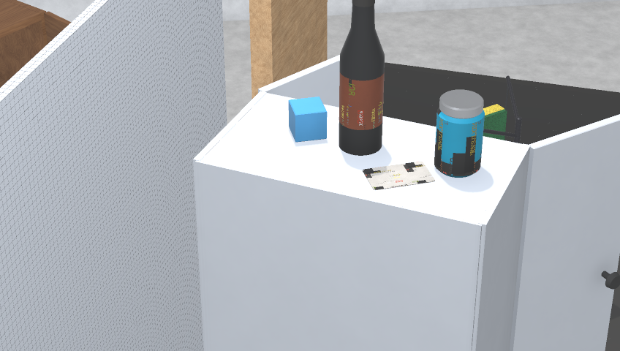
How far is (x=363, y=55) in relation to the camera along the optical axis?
1672 millimetres

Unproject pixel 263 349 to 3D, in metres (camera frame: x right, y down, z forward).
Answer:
(-0.068, 0.254, 1.857)

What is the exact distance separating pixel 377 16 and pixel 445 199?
12.237 feet

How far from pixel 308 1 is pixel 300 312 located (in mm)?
1819

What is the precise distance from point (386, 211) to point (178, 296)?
1086 mm

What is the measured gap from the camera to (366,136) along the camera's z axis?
1732 mm

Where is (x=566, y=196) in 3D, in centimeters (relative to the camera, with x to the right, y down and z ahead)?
(37.2, 3.0, 184.7)

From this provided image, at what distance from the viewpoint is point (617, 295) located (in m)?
2.391

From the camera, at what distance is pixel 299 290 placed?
1773mm

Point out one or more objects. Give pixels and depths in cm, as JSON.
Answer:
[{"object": "card", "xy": [398, 175], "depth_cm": 170.0}, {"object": "block", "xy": [307, 119], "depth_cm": 176.2}]

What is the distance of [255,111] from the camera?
1.855m

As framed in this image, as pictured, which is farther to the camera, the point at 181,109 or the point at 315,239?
the point at 181,109

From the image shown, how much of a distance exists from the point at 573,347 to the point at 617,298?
38.8 centimetres

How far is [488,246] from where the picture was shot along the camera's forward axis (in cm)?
164.3

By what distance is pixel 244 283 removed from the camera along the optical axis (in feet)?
5.930

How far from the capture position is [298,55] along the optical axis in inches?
136.64

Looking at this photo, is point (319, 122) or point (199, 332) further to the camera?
point (199, 332)

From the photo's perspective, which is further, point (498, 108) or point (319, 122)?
point (498, 108)
